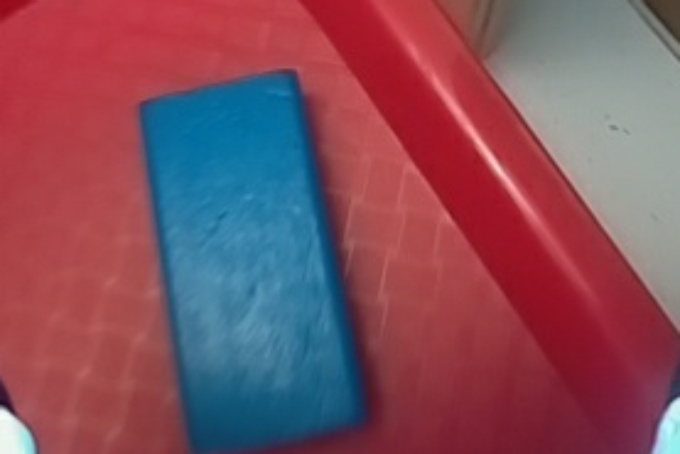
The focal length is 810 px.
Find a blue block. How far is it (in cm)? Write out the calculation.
Position in the image: (254, 290)
Opposite edges: (213, 86), (281, 443)
Size in pixels = sqrt((281 - 213)^2 + (443 - 86)^2) = 363 px
Actual size: about 6.3 cm
Distance = focal length * actual size / size in pixels = 810 * 6.3 / 363 = 14.1 cm
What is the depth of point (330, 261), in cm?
14.1
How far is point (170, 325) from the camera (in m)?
0.139
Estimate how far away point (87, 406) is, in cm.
14.6
